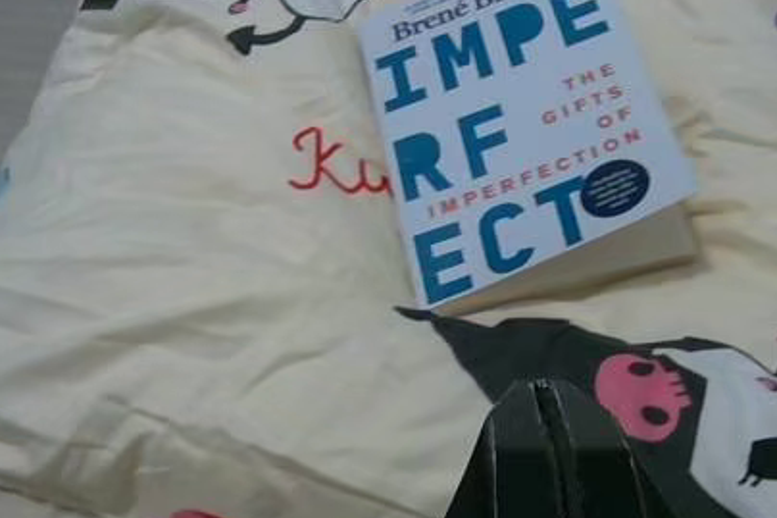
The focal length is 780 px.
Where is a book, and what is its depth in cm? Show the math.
Location: (520, 110)
Edges: (387, 149), (651, 87)
Size in pixels = sqrt((651 - 387)**2 + (149 - 87)**2) = 271 px
Actual size ~ 13.9 cm
Distance = focal length * actual size / size in pixels = 780 * 13.9 / 271 = 40.0 cm
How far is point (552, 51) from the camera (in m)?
0.415
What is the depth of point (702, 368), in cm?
32.6
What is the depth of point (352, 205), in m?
0.394
